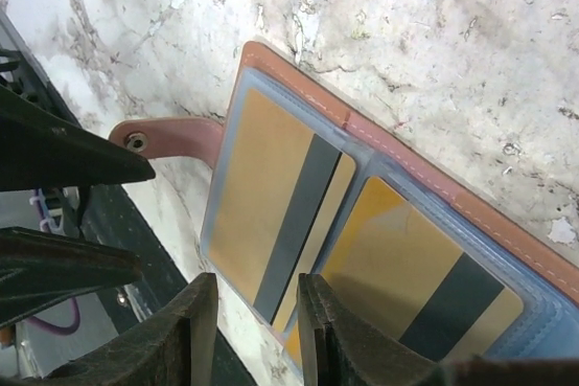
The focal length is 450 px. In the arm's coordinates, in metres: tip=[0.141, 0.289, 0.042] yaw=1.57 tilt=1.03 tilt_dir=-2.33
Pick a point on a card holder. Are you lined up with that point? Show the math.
Card holder: at (332, 206)
Going straight down, the gripper lands at: (308, 266)
Gap right in the picture ≈ 0.012 m
Gap up in the picture ≈ 0.024 m
Picture right, in the arm's axes = (cos(yaw), sin(yaw)) = (cos(1.57), sin(1.57)) = (0.001, 1.000)
Picture up, in the arm's axes = (-sin(yaw), cos(yaw)) = (-1.000, 0.001)
Move = gap right × picture right + gap up × picture up = 0.012 × (0.001, 1.000) + 0.024 × (-1.000, 0.001) = (-0.024, 0.012) m
Target = tip + move = (0.141, 0.289) + (-0.024, 0.012) = (0.117, 0.301) m
Distance to move = √((-0.024)² + 0.012²) = 0.027 m
Lined up (within 0.02 m)? 0.027 ≥ 0.02, so no
